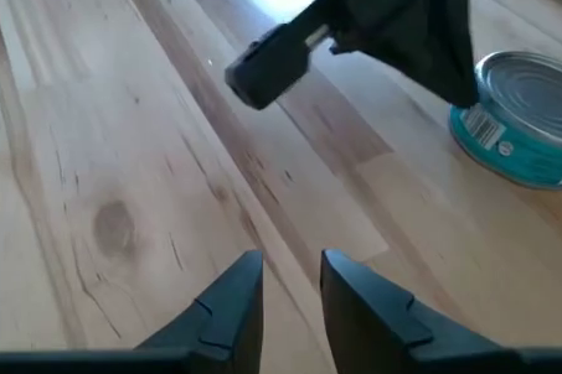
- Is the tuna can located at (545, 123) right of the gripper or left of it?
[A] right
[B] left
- A
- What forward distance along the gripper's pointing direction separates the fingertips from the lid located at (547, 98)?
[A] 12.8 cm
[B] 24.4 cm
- A
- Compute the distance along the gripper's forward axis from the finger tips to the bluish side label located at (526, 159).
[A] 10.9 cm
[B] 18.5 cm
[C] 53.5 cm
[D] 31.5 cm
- A
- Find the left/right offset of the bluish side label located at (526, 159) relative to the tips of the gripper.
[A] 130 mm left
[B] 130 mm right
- B
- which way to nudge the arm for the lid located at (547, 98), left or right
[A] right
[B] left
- A
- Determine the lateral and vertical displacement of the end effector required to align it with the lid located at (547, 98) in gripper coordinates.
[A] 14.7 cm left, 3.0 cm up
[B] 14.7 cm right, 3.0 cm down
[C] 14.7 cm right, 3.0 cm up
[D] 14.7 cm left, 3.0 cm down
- C
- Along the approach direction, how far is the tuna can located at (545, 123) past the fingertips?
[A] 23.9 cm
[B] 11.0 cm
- B
